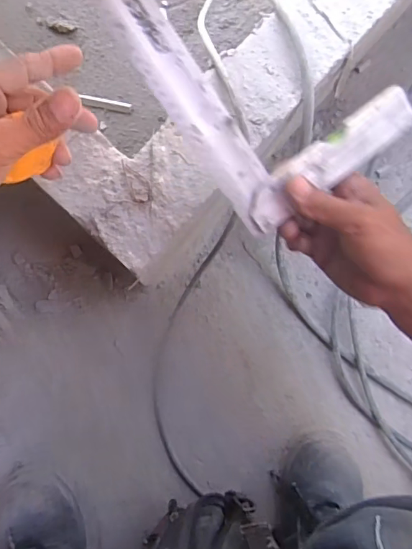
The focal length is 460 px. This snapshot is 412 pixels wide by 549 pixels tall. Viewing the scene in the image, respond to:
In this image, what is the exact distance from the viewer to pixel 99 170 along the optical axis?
0.485 metres

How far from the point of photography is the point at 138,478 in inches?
25.54

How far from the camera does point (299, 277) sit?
2.253 ft

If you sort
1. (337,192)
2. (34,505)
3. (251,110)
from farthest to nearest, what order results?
1. (34,505)
2. (251,110)
3. (337,192)

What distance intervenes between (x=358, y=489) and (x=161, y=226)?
1.390 feet

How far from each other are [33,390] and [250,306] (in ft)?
1.081

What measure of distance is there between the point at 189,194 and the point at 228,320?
25.0 cm

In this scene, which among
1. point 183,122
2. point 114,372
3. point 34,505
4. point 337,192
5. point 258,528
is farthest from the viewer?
point 114,372

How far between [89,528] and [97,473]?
0.223 ft

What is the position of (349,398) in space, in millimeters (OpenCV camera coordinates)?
(203, 175, 678)

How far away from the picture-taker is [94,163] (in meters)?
0.485

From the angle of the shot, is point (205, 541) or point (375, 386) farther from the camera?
point (375, 386)

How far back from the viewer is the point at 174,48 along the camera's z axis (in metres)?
0.335

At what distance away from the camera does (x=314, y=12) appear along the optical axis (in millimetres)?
514

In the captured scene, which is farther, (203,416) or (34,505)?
(203,416)

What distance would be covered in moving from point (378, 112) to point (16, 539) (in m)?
0.619

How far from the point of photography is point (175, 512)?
53.6 centimetres

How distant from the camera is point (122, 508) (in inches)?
25.31

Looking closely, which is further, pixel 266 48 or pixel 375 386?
pixel 375 386

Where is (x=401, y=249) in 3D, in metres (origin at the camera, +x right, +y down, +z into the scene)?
(0.153, -0.020, 0.367)

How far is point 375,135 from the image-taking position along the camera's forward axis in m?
0.378

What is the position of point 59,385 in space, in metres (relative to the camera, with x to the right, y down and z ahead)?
(-0.207, 0.156, 0.653)

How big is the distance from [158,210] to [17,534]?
43.4 centimetres
